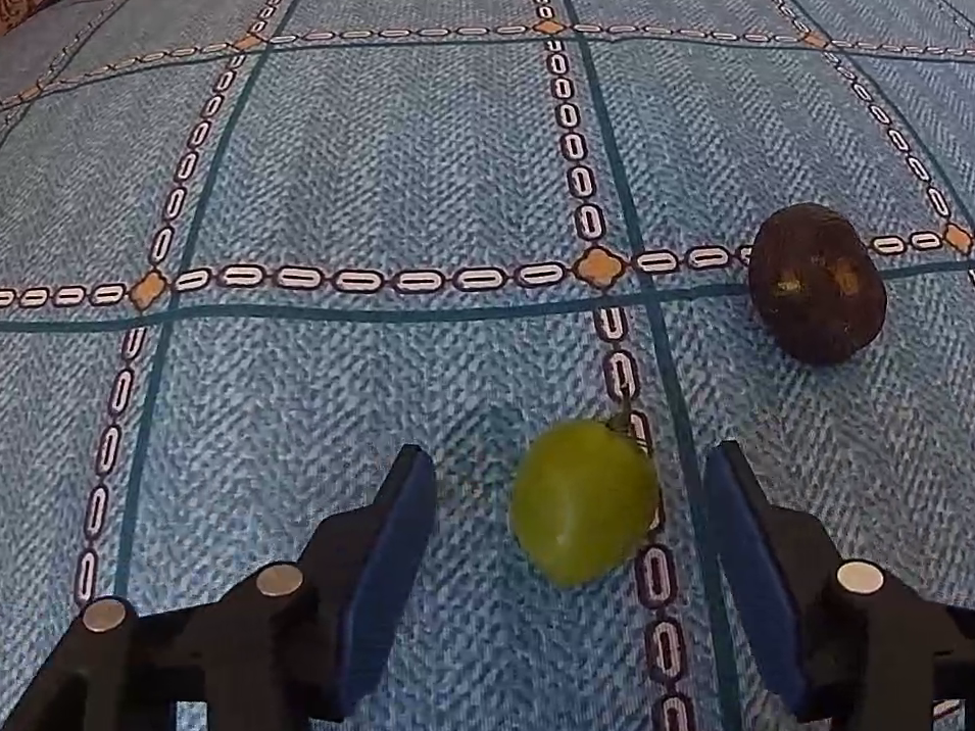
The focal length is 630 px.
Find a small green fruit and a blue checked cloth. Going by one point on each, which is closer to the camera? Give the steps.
Small green fruit: at (584, 490), depth: about 10.8 cm
Blue checked cloth: at (232, 233), depth: about 16.0 cm
Depths: 10.8 < 16.0
Closer to the camera: small green fruit
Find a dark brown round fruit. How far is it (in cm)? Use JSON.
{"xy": [817, 283], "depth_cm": 14.3}
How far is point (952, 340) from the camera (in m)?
0.16
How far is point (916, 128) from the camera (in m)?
0.22
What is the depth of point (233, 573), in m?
0.11
